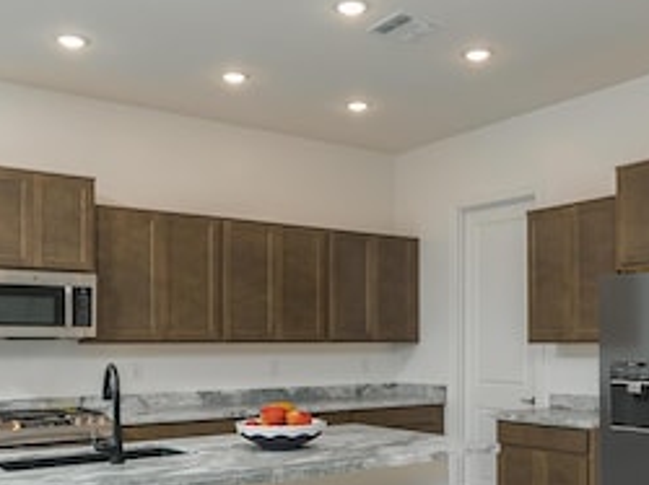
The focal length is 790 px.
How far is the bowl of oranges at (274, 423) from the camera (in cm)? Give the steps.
Endpoints: (235, 427), (325, 427)
Actual span ≈ 34.9 cm
Apparent span = 325 - 235 = 90 px
Depth = focal length · actual span / apparent span = 790 · 34.9 / 90 = 306.3 cm
